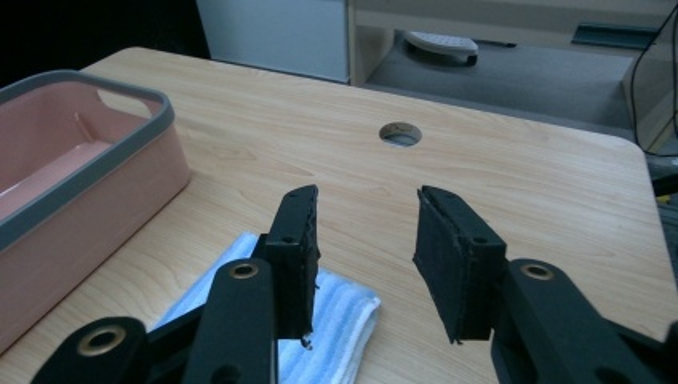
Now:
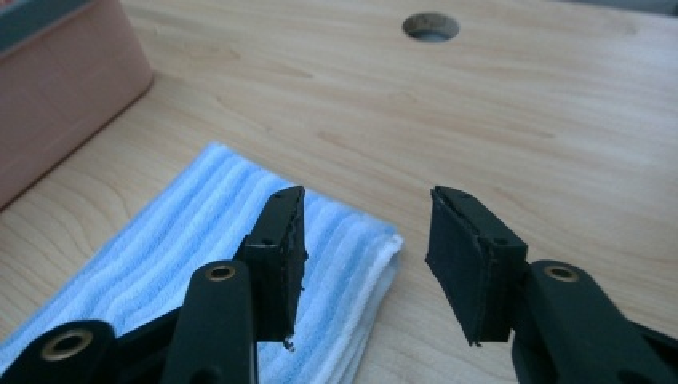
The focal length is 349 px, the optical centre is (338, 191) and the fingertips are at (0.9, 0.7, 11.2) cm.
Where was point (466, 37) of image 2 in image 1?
[426, 143]
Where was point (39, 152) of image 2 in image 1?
[111, 238]
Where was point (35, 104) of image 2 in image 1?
[116, 205]
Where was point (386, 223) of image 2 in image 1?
[368, 288]
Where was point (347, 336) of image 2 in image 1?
[343, 368]
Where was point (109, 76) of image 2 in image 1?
[163, 179]
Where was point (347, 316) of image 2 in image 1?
[343, 353]
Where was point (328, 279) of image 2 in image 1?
[329, 329]
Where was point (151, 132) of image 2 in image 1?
[191, 219]
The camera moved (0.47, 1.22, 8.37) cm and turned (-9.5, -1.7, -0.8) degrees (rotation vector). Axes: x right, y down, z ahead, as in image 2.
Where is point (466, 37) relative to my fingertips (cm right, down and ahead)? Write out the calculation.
In image 1: (426, 143)
Lens distortion: small
Without the rotation = (426, 143) rotated by (9.5, 1.7, 0.8) degrees = (442, 83)
Parallax in y = 83 - 37 = 46 px
Pixels from centre = 83 - 191 = -108 px
Depth = (focal length * move down - pixels from centre * move ahead) / parallax = (349 * 1.22 - (-108) * 8.37) / 46 = (425.78 - (-903.96)) / 46 = 1329.74 / 46 = 28.9 cm
Right of the camera ≈ 10.7 cm
Down from the camera ≈ -12.9 cm
From the fingertips = (right, down, depth) - fingertips = (10.7, -12.9, 28.9) - (0.9, 0.7, 11.2) = (9.8, -13.6, 17.7) cm
Is that point where the fingertips would close? no
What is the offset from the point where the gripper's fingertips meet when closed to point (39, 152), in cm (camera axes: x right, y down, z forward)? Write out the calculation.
In image 1: (111, 238)
Lens distortion: small
Without the rotation = (111, 238) rotated by (9.5, 1.7, 0.8) degrees = (127, 177)
Parallax in x = 127 - 39 = 88 px
Pixels from centre = 127 - 338 = -211 px
Depth = (focal length * move right - pixels from centre * move ahead) / parallax = (349 * 0.47 - (-211) * 8.37) / 88 = (164.03 - (-1766.07)) / 88 = 1930.1 / 88 = 21.9 cm
Right of the camera ≈ -19.0 cm
Down from the camera ≈ -2.5 cm
From the fingertips = (right, down, depth) - fingertips = (-19.0, -2.5, 21.9) - (0.9, 0.7, 11.2) = (-19.9, -3.2, 10.7) cm
Is that point where the fingertips would close? no
